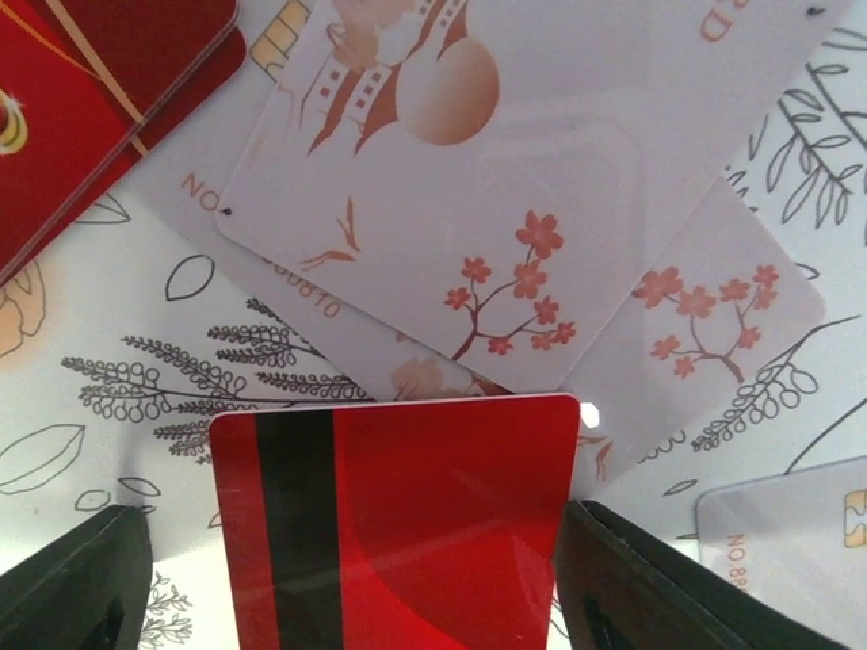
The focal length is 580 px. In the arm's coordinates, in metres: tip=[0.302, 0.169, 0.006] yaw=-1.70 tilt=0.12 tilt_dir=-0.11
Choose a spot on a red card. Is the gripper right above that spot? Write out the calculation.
Red card: at (393, 501)
Going straight down, the gripper lands at: (358, 536)
Gap right in the image ≈ 0.005 m
Gap up in the image ≈ 0.008 m
Image right, in the arm's axes = (cos(yaw), sin(yaw)) = (cos(-1.70), sin(-1.70)) = (-0.129, -0.992)
Image up, in the arm's axes = (-sin(yaw), cos(yaw)) = (0.992, -0.129)
Move = gap right * image right + gap up * image up = 0.005 * (-0.129, -0.992) + 0.008 * (0.992, -0.129) = (0.007, -0.006) m
Goal = tip + move = (0.302, 0.169) + (0.007, -0.006) = (0.309, 0.163) m
Length of the move = sqrt(0.007^2 + (-0.006)^2) = 0.009 m
Lined up (within 0.02 m)? 0.009 < 0.02, so yes
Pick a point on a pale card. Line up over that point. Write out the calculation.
Pale card: at (505, 134)
Going straight down, the gripper lands at: (358, 536)
Gap right in the image ≈ 0.019 m
Gap up in the image ≈ 0.062 m
Image right, in the arm's axes = (cos(yaw), sin(yaw)) = (cos(-1.70), sin(-1.70)) = (-0.129, -0.992)
Image up, in the arm's axes = (-sin(yaw), cos(yaw)) = (0.992, -0.129)
Move = gap right * image right + gap up * image up = 0.019 * (-0.129, -0.992) + 0.062 * (0.992, -0.129) = (0.059, -0.027) m
Goal = tip + move = (0.302, 0.169) + (0.059, -0.027) = (0.361, 0.142) m
Length of the move = sqrt(0.059^2 + (-0.027)^2) = 0.065 m
Already lined up (within 0.02 m)? 0.065 >= 0.02, so no
